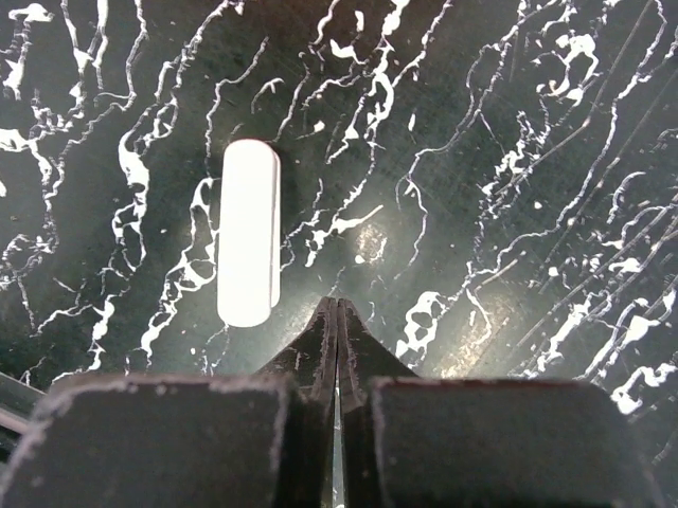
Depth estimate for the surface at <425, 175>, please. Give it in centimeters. Around 27.3 cm.
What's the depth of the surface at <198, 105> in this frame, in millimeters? Around 259 mm.
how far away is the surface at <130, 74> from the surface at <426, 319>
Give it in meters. Around 0.249 m.
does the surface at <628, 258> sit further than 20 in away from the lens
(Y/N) N.
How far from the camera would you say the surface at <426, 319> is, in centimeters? Around 29.2 cm.
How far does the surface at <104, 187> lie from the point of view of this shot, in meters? Around 0.267 m.
